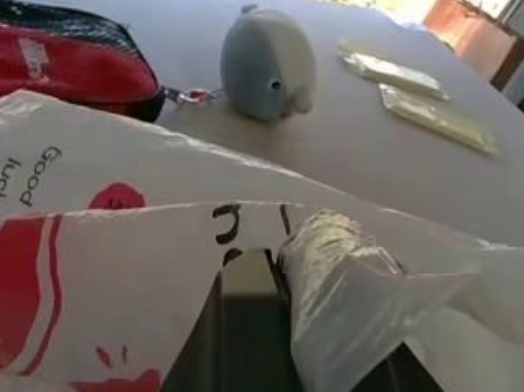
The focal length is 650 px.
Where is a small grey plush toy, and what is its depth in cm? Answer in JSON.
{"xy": [267, 55], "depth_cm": 46.5}
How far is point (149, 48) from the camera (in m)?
0.503
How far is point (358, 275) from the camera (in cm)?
7.1
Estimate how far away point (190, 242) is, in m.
0.117
